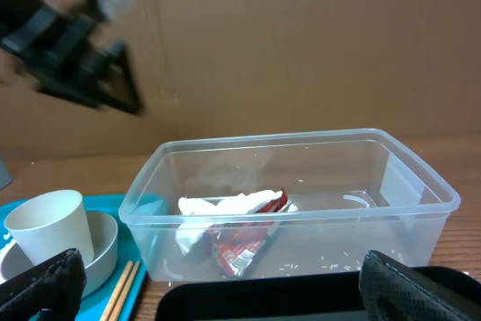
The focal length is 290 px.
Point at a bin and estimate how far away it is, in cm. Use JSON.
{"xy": [296, 169], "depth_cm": 42.8}
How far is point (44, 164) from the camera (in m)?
0.670
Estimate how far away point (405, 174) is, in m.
0.330
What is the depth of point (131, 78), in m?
0.300
